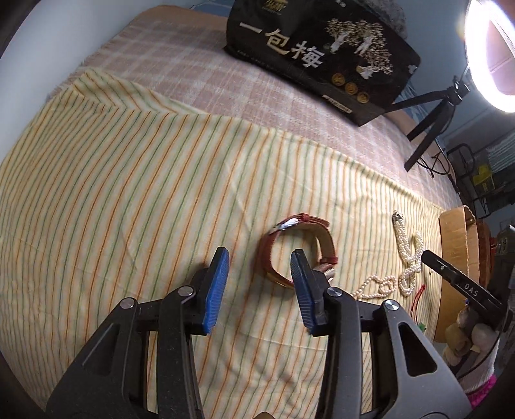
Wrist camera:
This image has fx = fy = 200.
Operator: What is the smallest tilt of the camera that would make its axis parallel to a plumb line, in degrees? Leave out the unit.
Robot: 25
